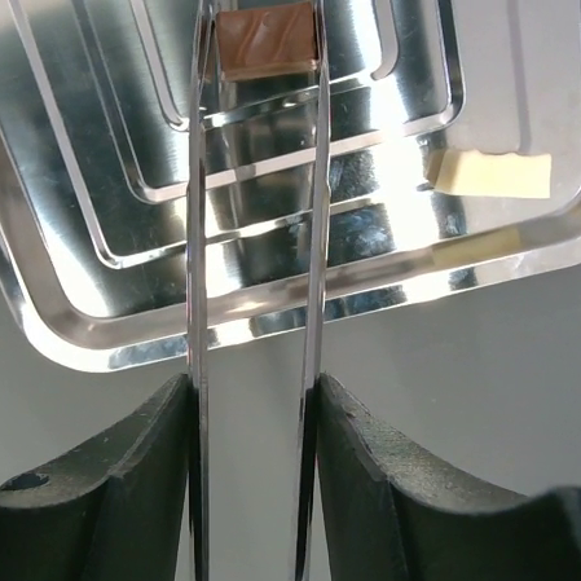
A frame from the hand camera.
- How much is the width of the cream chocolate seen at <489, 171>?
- 15 mm.
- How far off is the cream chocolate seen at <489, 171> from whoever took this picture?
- 182 mm.
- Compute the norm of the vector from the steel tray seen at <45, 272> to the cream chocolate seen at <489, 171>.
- 179 mm.
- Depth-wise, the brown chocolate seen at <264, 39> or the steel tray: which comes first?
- The brown chocolate.
